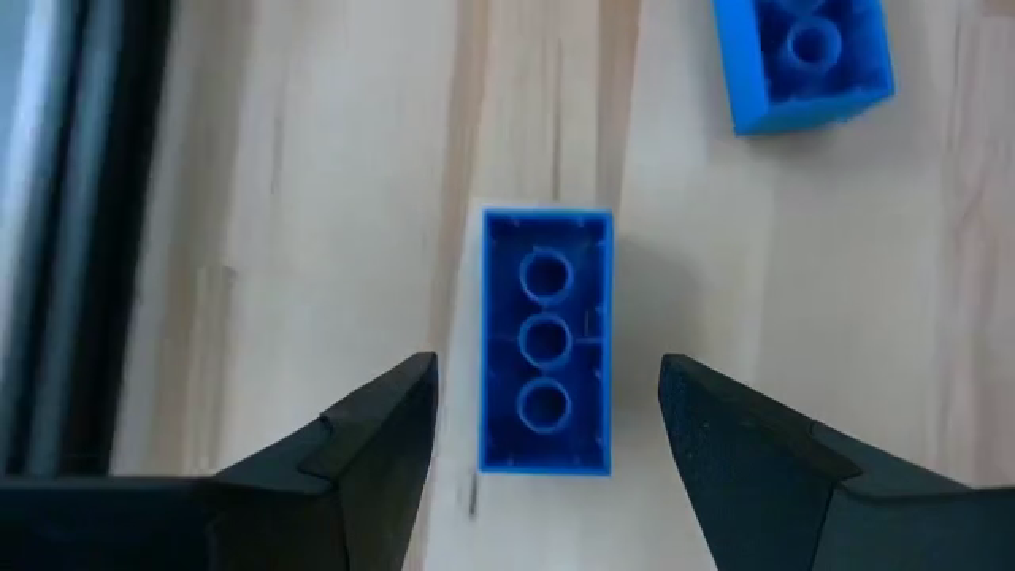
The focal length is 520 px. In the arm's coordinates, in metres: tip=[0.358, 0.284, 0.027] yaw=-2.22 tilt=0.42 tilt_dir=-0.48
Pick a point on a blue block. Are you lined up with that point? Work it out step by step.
Blue block: pixel (546, 343)
Where the gripper would land: (557, 372)
Error right in the picture ≈ -0.003 m
Error up in the picture ≈ 0.007 m
Picture right, in the arm's axes = (cos(yaw), sin(yaw)) = (cos(-2.22), sin(-2.22)) = (-0.605, -0.797)
Picture up, in the arm's axes = (-sin(yaw), cos(yaw)) = (0.797, -0.605)
Move = error right × picture right + error up × picture up = -0.003 × (-0.605, -0.797) + 0.007 × (0.797, -0.605) = (0.007, -0.002) m
Target = tip + move = (0.358, 0.284) + (0.007, -0.002) = (0.365, 0.282) m
Length of the move = √(0.007² + (-0.002)²) = 0.007 m
Lined up (within 0.02 m)? 0.007 < 0.02, so yes
